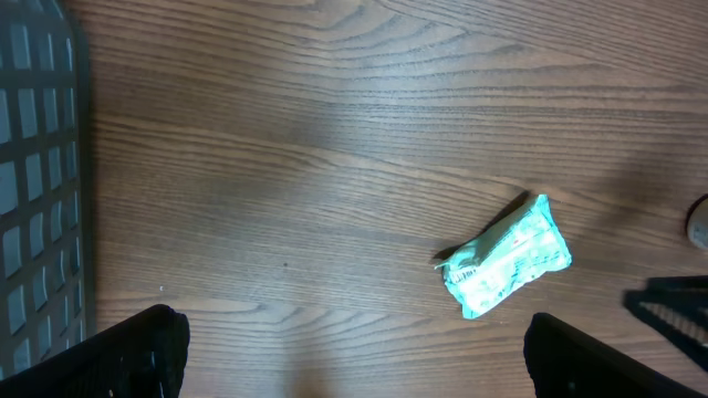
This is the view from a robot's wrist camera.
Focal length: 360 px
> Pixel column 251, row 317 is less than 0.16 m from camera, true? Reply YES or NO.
NO
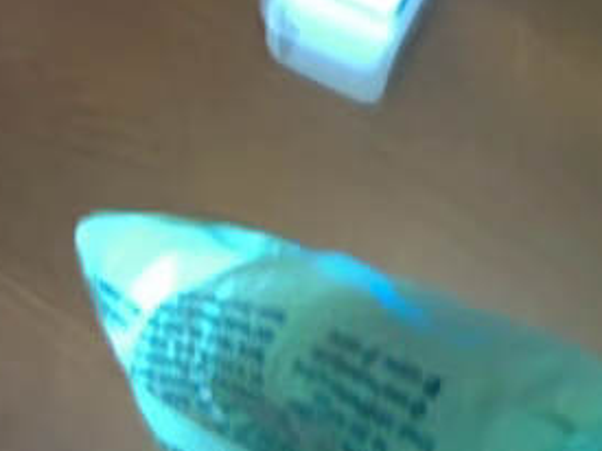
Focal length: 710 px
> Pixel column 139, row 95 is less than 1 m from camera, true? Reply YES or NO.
YES
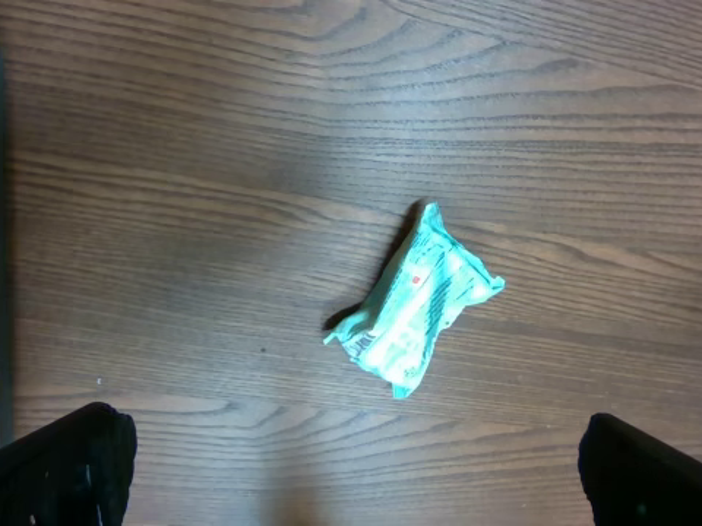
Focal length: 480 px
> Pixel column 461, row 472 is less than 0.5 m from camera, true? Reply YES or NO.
YES
